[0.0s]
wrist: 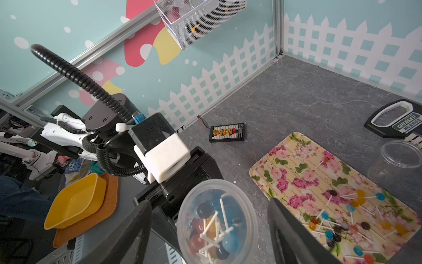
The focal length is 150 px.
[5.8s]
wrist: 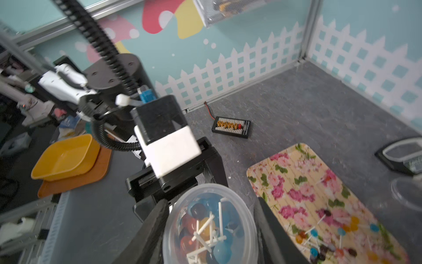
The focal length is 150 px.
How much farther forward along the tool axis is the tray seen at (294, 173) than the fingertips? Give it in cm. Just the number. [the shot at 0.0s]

27.2

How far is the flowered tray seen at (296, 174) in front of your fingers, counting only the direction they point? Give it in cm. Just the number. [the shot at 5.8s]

27.3

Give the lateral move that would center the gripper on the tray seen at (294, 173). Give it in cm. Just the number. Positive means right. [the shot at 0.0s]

+25.2

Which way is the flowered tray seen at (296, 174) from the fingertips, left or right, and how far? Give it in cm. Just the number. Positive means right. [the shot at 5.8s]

+26.2

